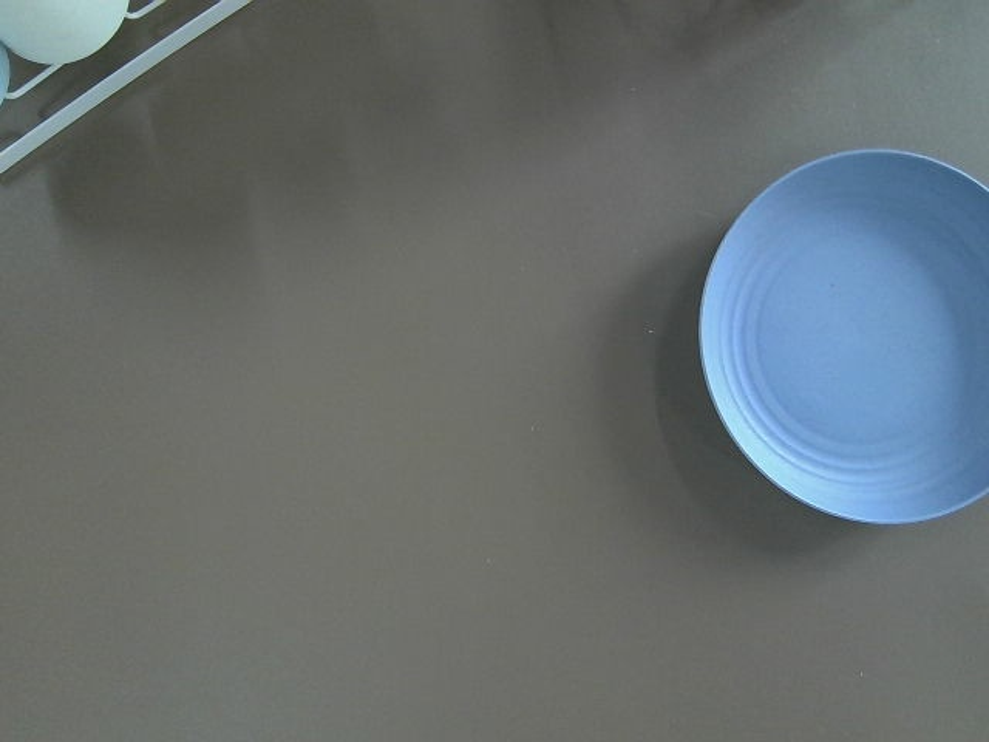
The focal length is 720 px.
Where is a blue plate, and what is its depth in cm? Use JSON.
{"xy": [846, 302], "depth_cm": 45.5}
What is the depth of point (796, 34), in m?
0.462
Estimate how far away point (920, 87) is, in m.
0.466
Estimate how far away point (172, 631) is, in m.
0.429
